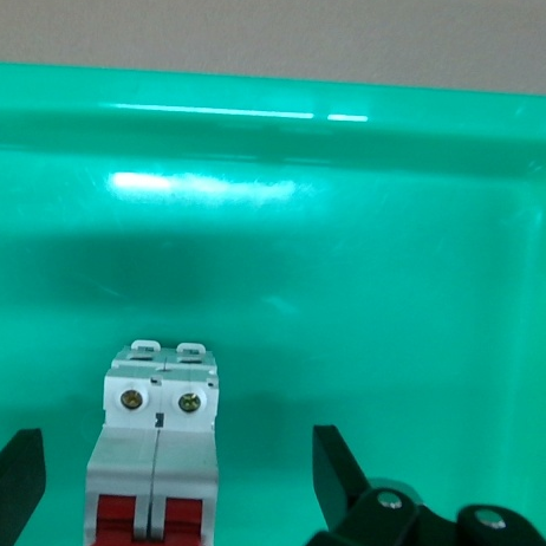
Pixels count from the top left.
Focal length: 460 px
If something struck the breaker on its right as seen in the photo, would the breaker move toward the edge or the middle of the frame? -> the edge
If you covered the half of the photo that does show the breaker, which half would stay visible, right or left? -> right
